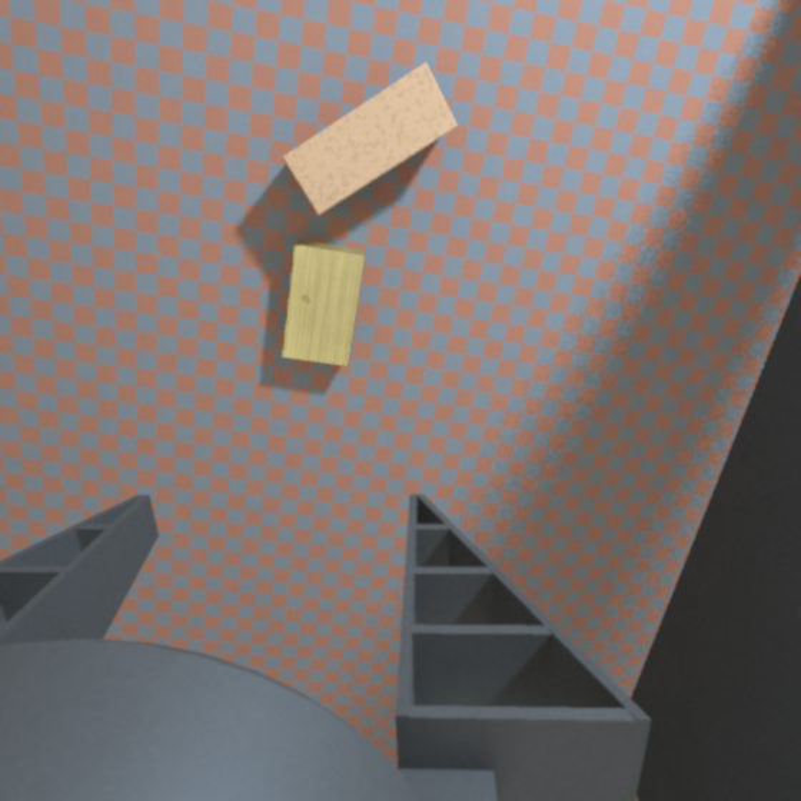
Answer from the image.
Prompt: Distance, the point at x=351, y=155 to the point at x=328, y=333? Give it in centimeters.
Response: 10.1 centimetres

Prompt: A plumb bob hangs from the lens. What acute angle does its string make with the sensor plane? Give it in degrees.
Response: 67°

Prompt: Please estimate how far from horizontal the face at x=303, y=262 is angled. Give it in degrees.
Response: 0°

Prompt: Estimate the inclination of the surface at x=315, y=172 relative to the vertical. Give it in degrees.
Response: 90°

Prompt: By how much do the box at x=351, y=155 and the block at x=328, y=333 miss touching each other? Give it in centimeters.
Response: 1.9 centimetres

